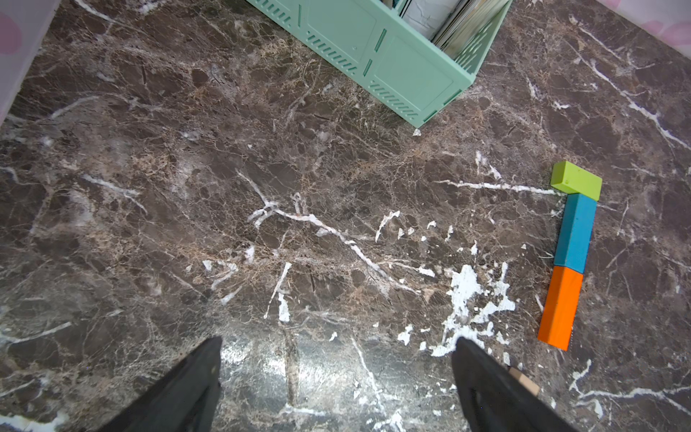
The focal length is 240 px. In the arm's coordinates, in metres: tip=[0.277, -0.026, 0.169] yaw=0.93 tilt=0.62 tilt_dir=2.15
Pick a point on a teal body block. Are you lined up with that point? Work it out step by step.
Teal body block: at (579, 212)
Going straight down, the gripper lands at: (301, 285)
Gap right in the picture ~ 0.341 m
Gap up in the picture ~ 0.075 m
Picture right, in the arm's axes = (cos(yaw), sin(yaw)) = (cos(0.93), sin(0.93)) = (0.598, 0.802)
Picture up, in the arm's axes = (-sin(yaw), cos(yaw)) = (-0.802, 0.598)
Move = gap right * picture right + gap up * picture up = 0.341 * (0.598, 0.802) + 0.075 * (-0.802, 0.598) = (0.144, 0.318) m
Goal = tip + move = (0.277, -0.026) + (0.144, 0.318) = (0.421, 0.292) m
Length of the move = sqrt(0.144**2 + 0.318**2) = 0.349 m
Lined up (within 0.02 m)? 0.349 >= 0.02, so no
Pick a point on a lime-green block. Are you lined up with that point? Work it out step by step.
Lime-green block: at (572, 179)
Going straight down, the gripper lands at: (301, 285)
Gap right in the picture ~ 0.333 m
Gap up in the picture ~ 0.114 m
Picture right, in the arm's axes = (cos(yaw), sin(yaw)) = (cos(0.93), sin(0.93)) = (0.598, 0.802)
Picture up, in the arm's axes = (-sin(yaw), cos(yaw)) = (-0.802, 0.598)
Move = gap right * picture right + gap up * picture up = 0.333 * (0.598, 0.802) + 0.114 * (-0.802, 0.598) = (0.108, 0.335) m
Goal = tip + move = (0.277, -0.026) + (0.108, 0.335) = (0.385, 0.309) m
Length of the move = sqrt(0.108**2 + 0.335**2) = 0.352 m
Lined up (within 0.02 m)? 0.352 >= 0.02, so no
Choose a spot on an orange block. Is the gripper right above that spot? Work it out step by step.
Orange block: at (567, 279)
Going straight down, the gripper lands at: (301, 285)
Gap right in the picture ~ 0.316 m
Gap up in the picture ~ -0.002 m
Picture right, in the arm's axes = (cos(yaw), sin(yaw)) = (cos(0.93), sin(0.93)) = (0.598, 0.802)
Picture up, in the arm's axes = (-sin(yaw), cos(yaw)) = (-0.802, 0.598)
Move = gap right * picture right + gap up * picture up = 0.316 * (0.598, 0.802) + (-0.002) * (-0.802, 0.598) = (0.191, 0.252) m
Goal = tip + move = (0.277, -0.026) + (0.191, 0.252) = (0.468, 0.226) m
Length of the move = sqrt(0.191**2 + 0.252**2) = 0.316 m
Lined up (within 0.02 m)? 0.316 >= 0.02, so no
